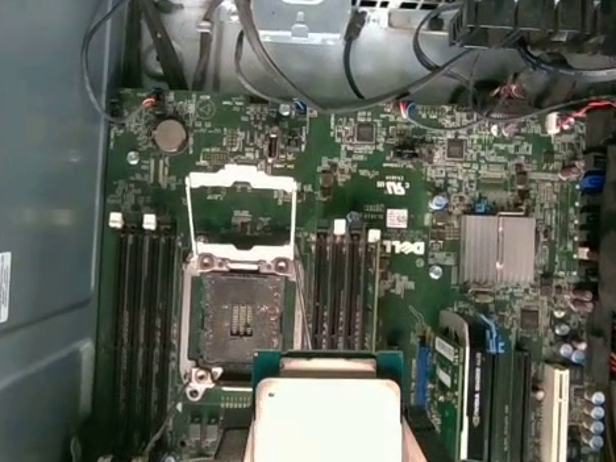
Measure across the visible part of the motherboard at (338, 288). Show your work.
Actual size ≈ 30.5 cm
Opposite edges: (101, 277), (590, 301)
Apparent size = √((590 − 101)² + (301 − 277)²) = 490 px
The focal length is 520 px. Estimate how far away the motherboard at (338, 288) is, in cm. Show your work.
Distance from the camera = focal length × actual size ÷ apparent size = 520 × 30.5 ÷ 490 = 32.4 cm
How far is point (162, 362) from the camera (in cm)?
32.2
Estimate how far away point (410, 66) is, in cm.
34.9
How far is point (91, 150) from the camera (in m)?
0.312
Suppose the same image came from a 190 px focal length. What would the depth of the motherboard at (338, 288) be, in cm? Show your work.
Distance from the camera = focal length × actual size ÷ apparent size = 190 × 30.5 ÷ 490 = 11.8 cm
